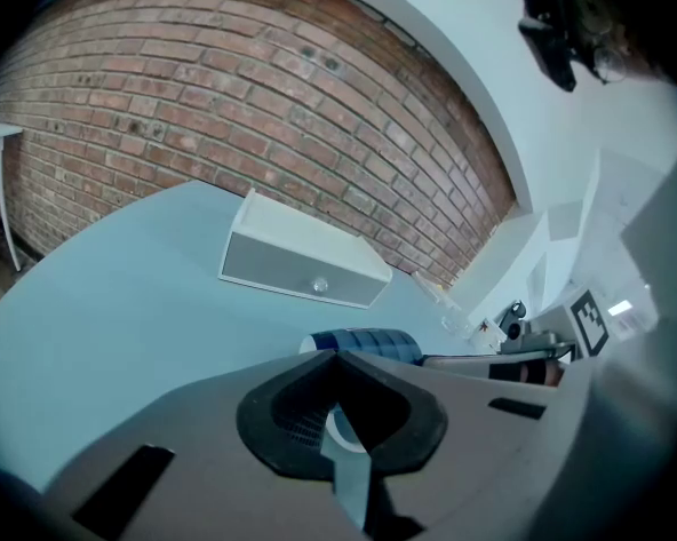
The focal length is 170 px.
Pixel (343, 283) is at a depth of 24.4 cm.
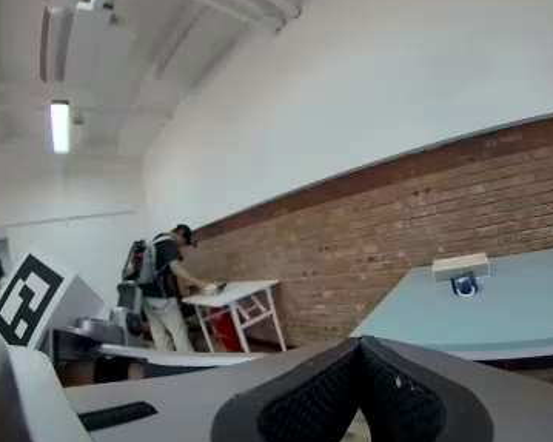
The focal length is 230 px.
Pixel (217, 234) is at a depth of 275.1 cm.
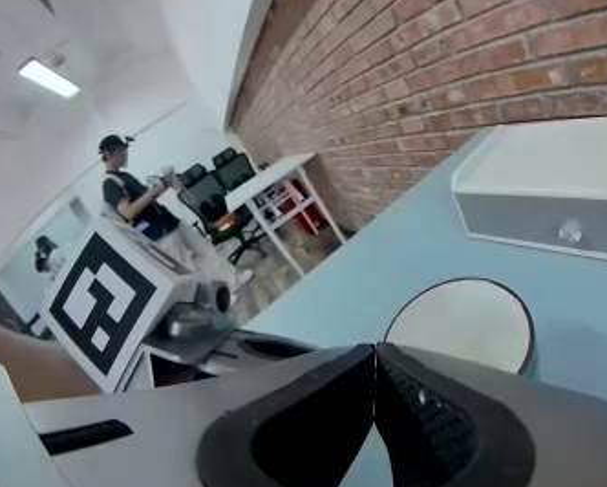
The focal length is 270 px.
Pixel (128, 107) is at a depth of 363.7 cm.
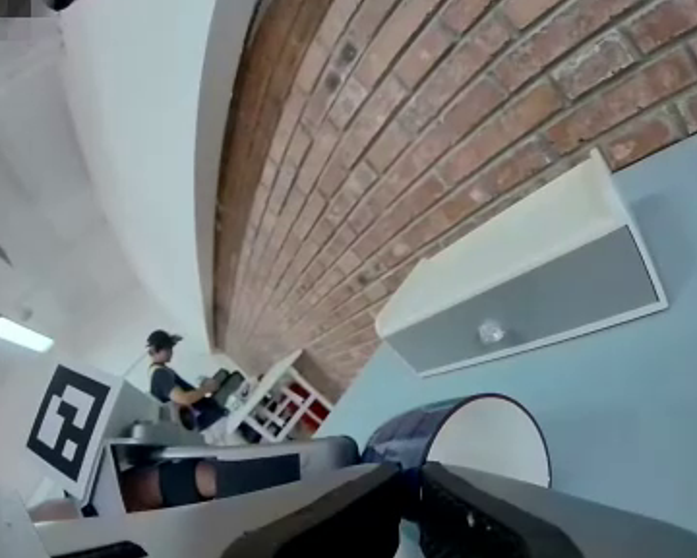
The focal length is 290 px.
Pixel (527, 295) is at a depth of 17.4 cm.
